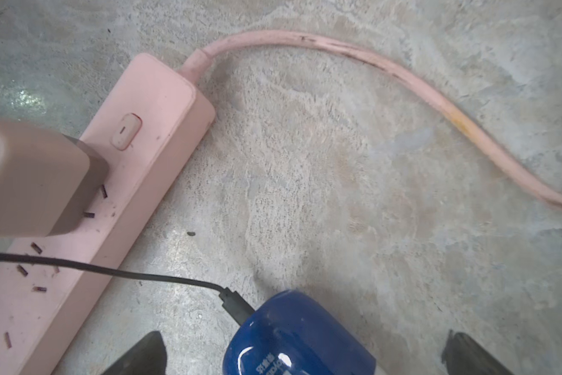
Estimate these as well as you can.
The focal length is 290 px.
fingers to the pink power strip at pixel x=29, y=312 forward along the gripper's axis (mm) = 39
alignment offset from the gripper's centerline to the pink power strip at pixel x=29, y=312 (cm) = left by 14.1, down by 3.2
